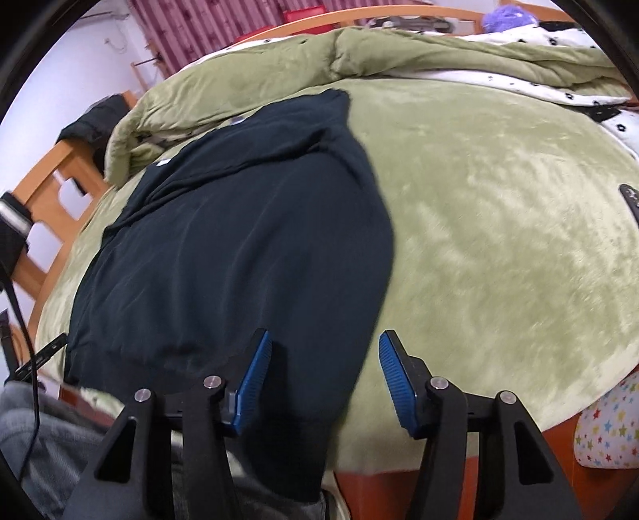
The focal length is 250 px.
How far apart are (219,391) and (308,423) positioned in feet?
0.227

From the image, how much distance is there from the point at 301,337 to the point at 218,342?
63 millimetres

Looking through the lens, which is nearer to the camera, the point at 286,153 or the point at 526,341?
the point at 526,341

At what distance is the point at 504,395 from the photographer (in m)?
0.062

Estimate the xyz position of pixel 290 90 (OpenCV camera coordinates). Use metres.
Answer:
(-0.094, -0.494, 0.531)

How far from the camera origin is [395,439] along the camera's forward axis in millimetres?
106

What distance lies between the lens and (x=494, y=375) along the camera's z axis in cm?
10.4

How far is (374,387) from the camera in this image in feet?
0.402

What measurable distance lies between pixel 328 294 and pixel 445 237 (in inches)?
3.60

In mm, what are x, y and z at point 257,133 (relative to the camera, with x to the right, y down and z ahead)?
(-100, -205, 314)

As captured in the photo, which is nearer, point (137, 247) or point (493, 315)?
point (493, 315)

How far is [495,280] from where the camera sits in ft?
0.426

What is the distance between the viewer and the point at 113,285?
0.242m

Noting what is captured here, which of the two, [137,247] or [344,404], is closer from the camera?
[344,404]

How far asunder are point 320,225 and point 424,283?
88mm

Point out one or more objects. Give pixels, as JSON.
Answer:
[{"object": "phone", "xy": [630, 199]}, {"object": "star-patterned cloth", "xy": [607, 431]}]

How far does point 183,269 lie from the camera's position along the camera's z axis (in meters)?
0.204

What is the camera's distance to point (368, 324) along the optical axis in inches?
5.47
